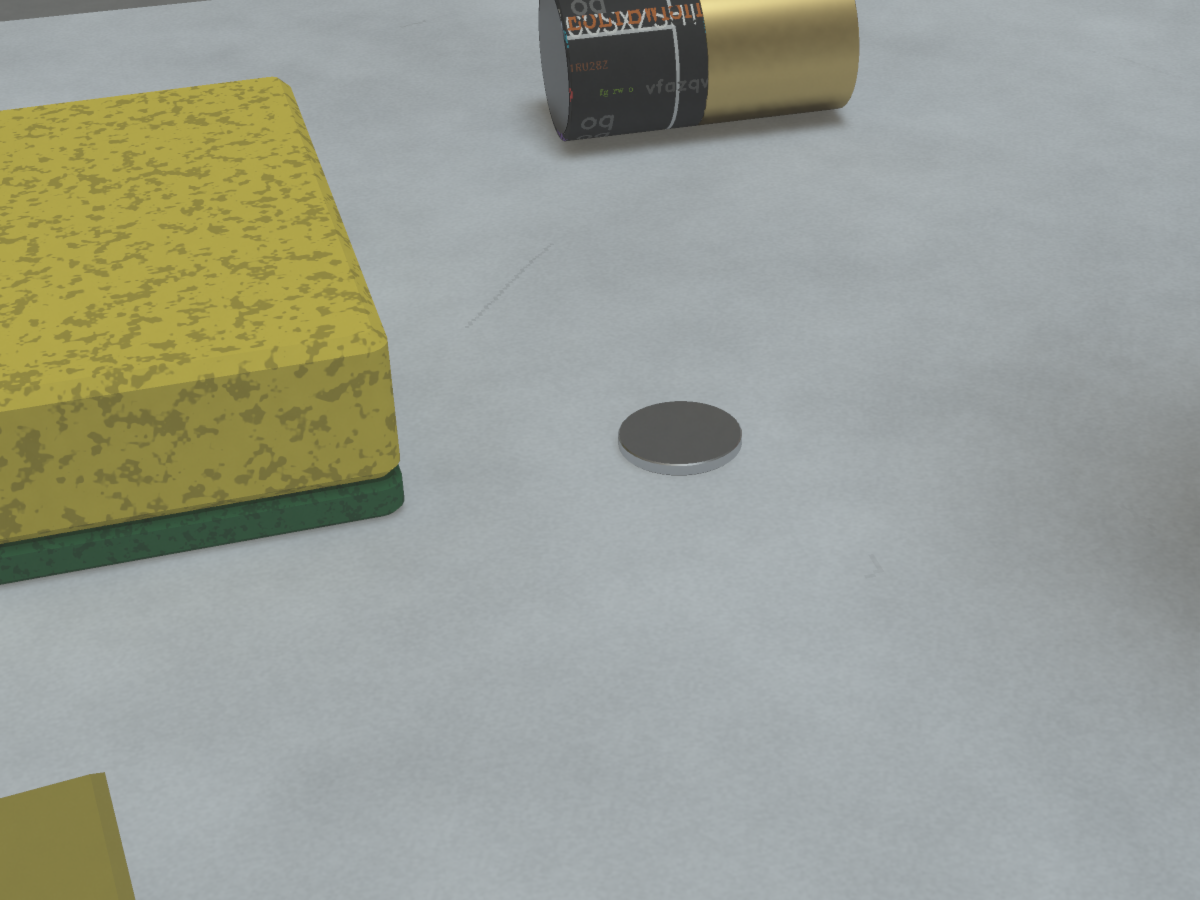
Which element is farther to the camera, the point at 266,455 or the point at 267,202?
the point at 267,202

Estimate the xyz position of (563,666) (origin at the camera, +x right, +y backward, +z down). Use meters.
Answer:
(-0.005, -0.232, 0.028)

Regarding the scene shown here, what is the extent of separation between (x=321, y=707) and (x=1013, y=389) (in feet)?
0.410

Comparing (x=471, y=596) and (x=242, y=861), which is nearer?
(x=242, y=861)

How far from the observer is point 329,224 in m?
0.280

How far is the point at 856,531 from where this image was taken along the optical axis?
25.6 cm

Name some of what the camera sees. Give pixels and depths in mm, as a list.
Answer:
- coin [680, 438]: 275 mm

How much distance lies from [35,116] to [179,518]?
106 millimetres

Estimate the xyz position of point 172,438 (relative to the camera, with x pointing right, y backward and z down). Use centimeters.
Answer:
(-5.8, -24.6, -0.2)

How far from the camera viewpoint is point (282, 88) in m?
0.331

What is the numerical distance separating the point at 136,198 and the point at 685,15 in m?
0.126

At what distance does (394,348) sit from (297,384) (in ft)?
0.197

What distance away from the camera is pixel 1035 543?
252 mm

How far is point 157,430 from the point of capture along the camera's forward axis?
0.245 meters

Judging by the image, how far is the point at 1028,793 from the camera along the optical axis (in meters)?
0.210

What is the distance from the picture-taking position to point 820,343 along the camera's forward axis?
30.3 cm

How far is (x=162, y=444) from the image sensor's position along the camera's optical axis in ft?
0.809
